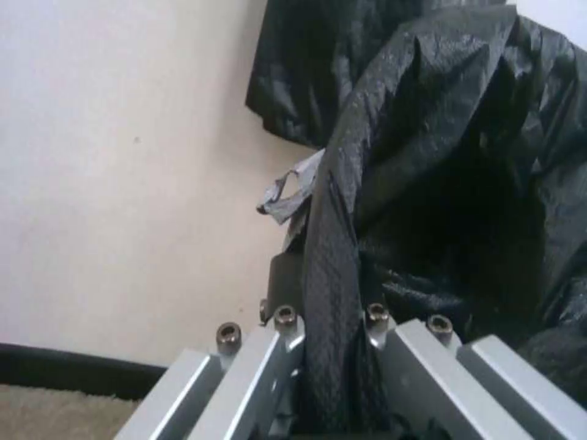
Depth-wise, the spot at pixel x=446, y=75 or the spot at pixel x=66, y=239: which comes first? Use a full sentence.
Answer: Looking at the spot at pixel x=446, y=75 and the spot at pixel x=66, y=239, what sits nearer the lens is the spot at pixel x=446, y=75.
Of the spot at pixel x=538, y=210 and the trash bag at x=333, y=293, is the latter farther from the camera? (Y/N)
Answer: N
i need the depth for the spot at pixel x=435, y=34
Use a full sentence.
Answer: From where the picture was taken, the spot at pixel x=435, y=34 is about 118 millimeters away.
Along the viewing direction, how far away is the spot at pixel x=510, y=170? Use a full sentence.
Answer: From the viewpoint of this photo, the spot at pixel x=510, y=170 is 146 millimeters away.
